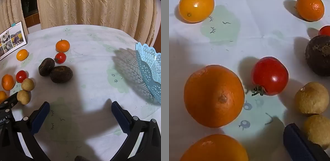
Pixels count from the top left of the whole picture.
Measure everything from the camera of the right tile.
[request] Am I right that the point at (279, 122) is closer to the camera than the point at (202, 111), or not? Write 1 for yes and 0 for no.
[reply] 0
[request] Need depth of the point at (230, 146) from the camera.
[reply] about 8.2 cm
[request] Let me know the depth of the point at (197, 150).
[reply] about 7.7 cm
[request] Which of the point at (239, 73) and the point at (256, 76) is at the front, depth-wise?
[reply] the point at (256, 76)
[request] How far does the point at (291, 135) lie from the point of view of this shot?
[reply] about 10.3 cm
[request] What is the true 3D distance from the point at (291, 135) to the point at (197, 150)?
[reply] about 5.9 cm
